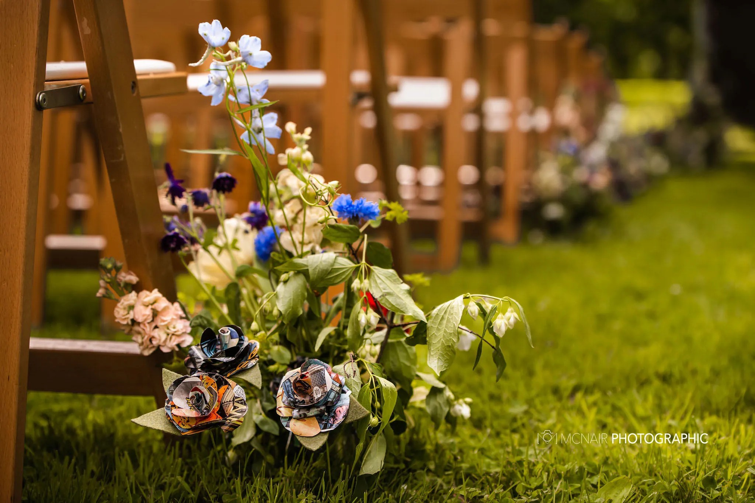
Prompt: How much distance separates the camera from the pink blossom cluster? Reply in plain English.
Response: Estimated at 110.9 centimetres.

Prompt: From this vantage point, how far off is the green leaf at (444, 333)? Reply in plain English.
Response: About 104.1 centimetres from the camera.

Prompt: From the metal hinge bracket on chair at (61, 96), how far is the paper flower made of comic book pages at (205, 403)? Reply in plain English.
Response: Straight line: 31.8 centimetres.

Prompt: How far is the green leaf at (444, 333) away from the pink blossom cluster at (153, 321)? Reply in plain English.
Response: My estimate is 29.5 centimetres.

